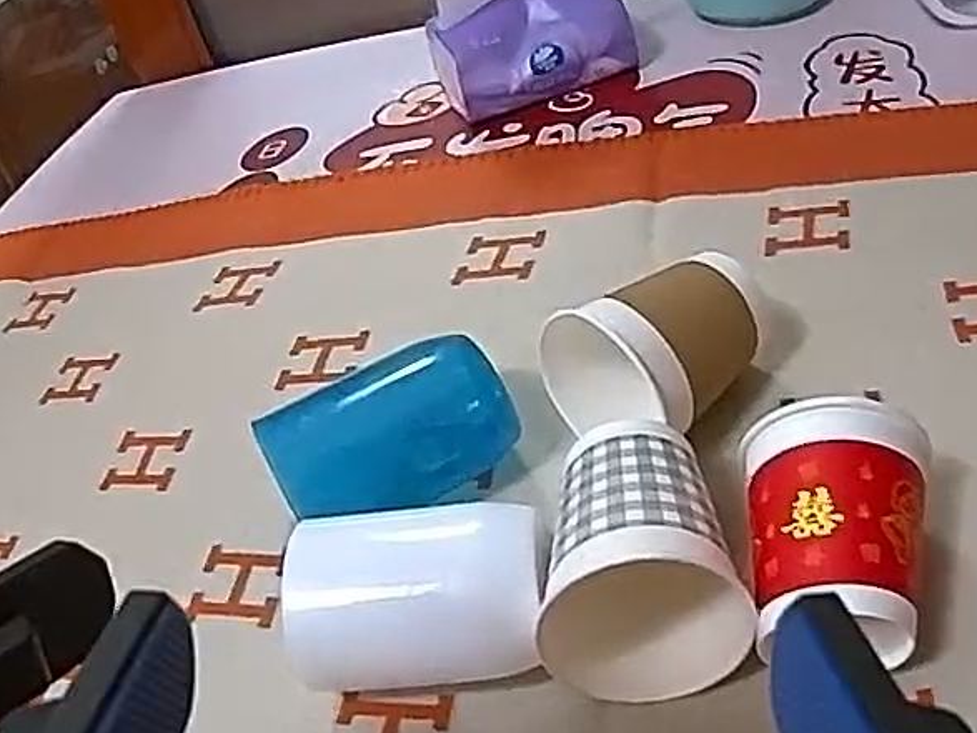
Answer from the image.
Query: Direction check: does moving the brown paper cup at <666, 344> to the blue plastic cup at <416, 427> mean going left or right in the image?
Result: left
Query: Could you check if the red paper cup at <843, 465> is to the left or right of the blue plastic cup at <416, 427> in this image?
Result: right
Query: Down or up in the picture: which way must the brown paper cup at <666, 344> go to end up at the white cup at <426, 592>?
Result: down
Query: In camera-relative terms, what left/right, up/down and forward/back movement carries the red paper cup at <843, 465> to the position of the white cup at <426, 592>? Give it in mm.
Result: 135 left, 45 down, 25 forward
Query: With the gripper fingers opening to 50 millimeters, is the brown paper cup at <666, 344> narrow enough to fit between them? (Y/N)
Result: N
